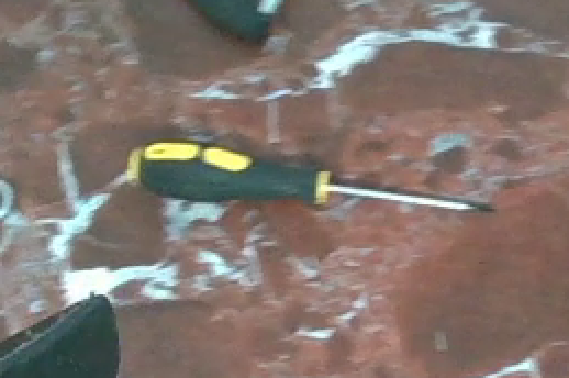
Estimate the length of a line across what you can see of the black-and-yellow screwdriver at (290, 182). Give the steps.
Actual size: about 15.8 cm
Edge pixels: (131, 163), (492, 208)
Size in pixels = sqrt((492 - 131)^2 + (208 - 163)^2) = 364 px
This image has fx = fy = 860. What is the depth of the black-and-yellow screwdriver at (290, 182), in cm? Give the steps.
Depth = focal length * actual size / size in pixels = 860 * 15.8 / 364 = 37.3 cm
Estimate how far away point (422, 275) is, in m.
0.376
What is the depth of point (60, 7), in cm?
40.9
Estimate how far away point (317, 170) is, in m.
0.374
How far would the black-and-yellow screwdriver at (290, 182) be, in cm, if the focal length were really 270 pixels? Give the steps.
Depth = focal length * actual size / size in pixels = 270 * 15.8 / 364 = 11.7 cm
